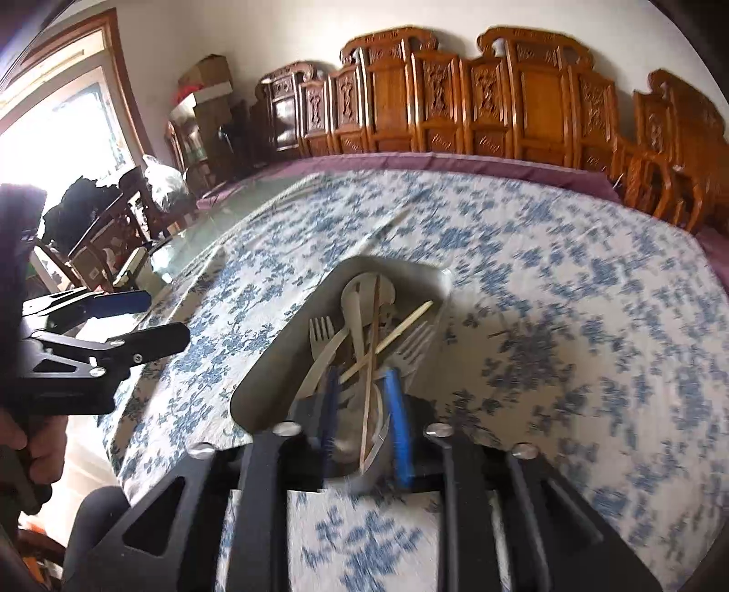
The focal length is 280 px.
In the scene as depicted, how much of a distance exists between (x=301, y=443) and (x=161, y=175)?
211.9 cm

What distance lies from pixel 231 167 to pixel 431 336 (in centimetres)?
183.2

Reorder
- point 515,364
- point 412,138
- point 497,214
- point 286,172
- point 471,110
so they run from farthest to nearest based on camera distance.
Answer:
1. point 286,172
2. point 412,138
3. point 471,110
4. point 497,214
5. point 515,364

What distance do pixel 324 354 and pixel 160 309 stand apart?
1.225ft

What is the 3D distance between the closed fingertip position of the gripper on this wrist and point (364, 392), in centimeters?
10.0

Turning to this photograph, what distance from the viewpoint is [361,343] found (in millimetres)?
254

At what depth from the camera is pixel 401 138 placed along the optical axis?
1.156 meters

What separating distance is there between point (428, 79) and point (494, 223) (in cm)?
104.4

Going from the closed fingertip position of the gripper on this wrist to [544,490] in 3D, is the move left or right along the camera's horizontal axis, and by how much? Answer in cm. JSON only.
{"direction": "right", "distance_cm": 4.5}

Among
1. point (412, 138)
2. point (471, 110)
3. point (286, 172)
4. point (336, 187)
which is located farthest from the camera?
point (286, 172)

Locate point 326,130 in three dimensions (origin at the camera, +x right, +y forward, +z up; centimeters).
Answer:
(-19.9, 132.1, 98.0)

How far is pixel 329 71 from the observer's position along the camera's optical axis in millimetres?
1128

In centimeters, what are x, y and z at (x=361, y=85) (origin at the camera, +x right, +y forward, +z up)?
(-1.0, 109.2, 111.8)

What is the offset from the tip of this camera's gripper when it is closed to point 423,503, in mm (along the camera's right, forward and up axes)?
(42, 34, -104)

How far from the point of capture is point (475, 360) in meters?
0.241

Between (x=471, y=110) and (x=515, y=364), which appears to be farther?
(x=471, y=110)

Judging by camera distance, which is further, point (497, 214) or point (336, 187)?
point (336, 187)

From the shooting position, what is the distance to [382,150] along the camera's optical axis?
1243 millimetres

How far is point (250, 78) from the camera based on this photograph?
4.369ft

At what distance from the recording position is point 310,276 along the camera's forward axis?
0.383 m

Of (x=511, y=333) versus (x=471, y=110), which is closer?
(x=511, y=333)

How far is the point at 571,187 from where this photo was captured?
2.271 feet

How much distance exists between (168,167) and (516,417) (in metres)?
2.191

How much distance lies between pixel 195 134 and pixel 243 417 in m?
1.984

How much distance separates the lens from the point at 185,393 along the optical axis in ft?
0.898

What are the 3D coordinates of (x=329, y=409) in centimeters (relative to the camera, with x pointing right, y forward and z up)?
(-1.1, 8.9, -3.4)

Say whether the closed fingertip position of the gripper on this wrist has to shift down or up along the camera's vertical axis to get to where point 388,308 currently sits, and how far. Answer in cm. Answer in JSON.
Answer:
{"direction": "up", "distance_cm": 3.5}
